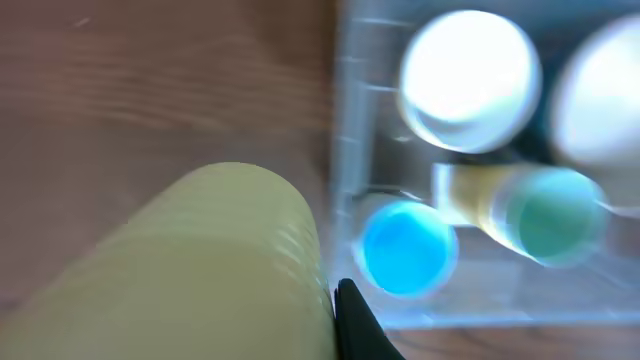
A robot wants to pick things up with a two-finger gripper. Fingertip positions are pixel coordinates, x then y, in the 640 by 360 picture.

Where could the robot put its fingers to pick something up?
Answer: [[516, 259], [555, 161]]

